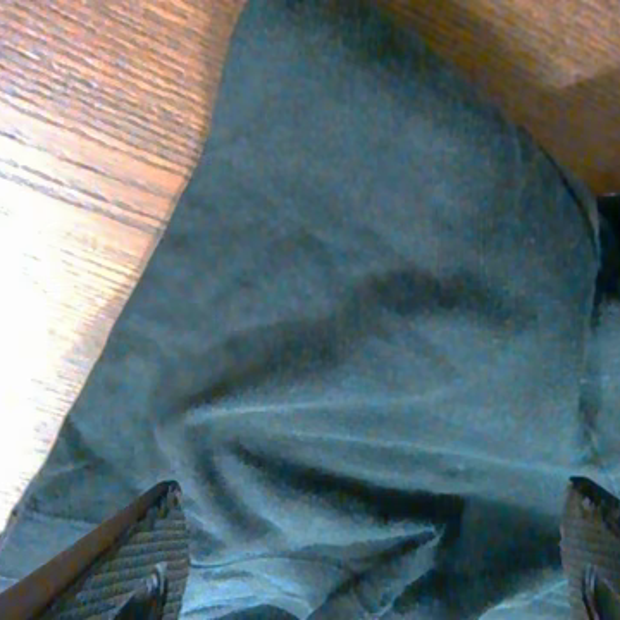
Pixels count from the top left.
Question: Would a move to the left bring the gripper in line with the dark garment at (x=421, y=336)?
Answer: no

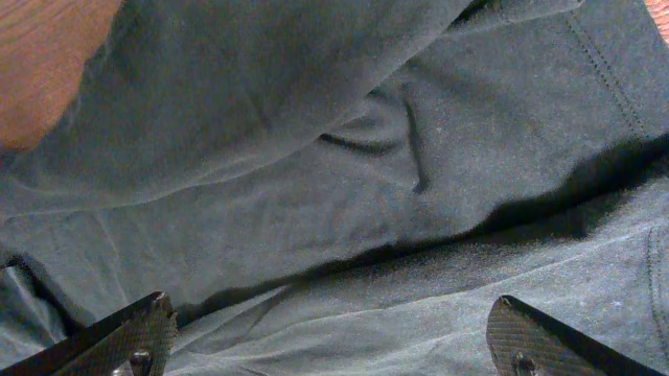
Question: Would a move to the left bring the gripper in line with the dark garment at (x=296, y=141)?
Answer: yes

